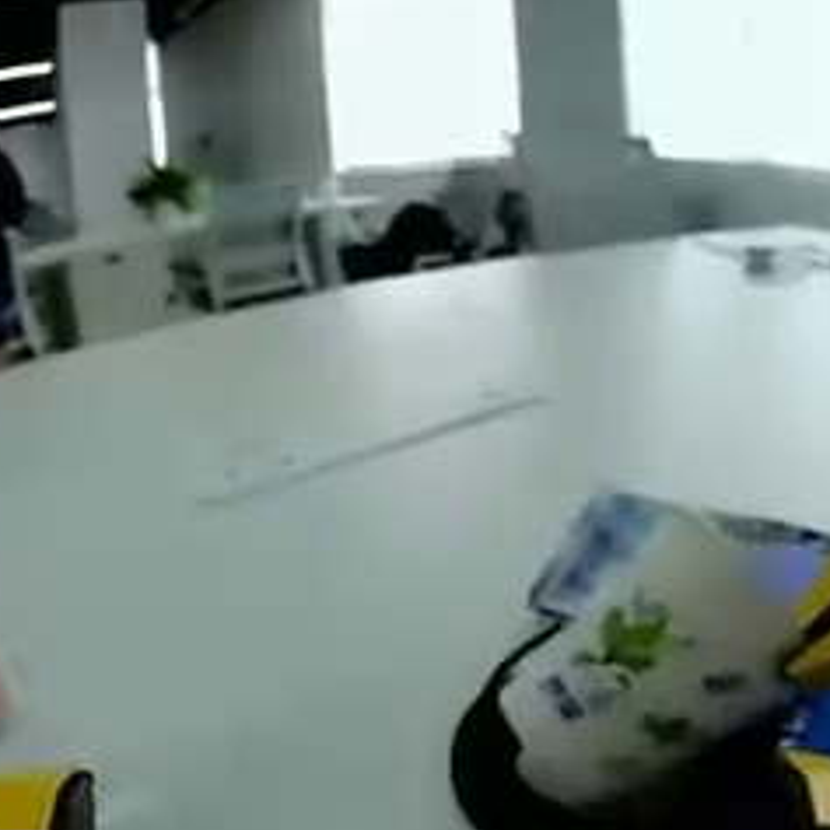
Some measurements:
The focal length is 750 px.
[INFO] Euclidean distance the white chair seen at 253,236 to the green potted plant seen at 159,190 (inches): 24
